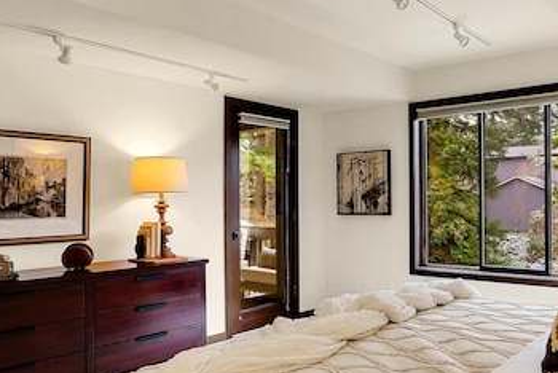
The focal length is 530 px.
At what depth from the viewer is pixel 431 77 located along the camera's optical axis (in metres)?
4.97

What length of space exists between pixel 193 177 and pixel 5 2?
2.14 m

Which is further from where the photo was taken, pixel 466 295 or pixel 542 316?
pixel 466 295

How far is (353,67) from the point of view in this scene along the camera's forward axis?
440 cm

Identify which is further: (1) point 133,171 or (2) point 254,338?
(1) point 133,171

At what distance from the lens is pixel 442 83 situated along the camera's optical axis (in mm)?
4869

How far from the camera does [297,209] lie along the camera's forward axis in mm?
5527

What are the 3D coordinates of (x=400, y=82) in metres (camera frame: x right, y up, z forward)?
(1.18, 1.01, 4.95)

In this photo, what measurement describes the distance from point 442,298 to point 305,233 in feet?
9.47

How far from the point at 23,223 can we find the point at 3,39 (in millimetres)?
1174

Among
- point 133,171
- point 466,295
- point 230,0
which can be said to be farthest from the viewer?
point 133,171

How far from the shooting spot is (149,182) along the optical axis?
405 centimetres

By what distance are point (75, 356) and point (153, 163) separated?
139 cm

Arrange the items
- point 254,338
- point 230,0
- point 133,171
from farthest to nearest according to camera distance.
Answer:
1. point 133,171
2. point 230,0
3. point 254,338

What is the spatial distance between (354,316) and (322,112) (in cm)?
382

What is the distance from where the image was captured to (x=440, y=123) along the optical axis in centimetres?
501

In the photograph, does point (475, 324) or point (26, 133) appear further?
point (26, 133)

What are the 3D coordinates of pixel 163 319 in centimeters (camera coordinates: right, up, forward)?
(-79, -94, 391)

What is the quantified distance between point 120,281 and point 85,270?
0.22 m

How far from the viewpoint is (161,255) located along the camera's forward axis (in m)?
4.16

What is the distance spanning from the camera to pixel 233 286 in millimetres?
4967

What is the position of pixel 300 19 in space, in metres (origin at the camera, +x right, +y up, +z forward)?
(0.17, 1.18, 3.75)

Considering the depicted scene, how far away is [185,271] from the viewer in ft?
13.3
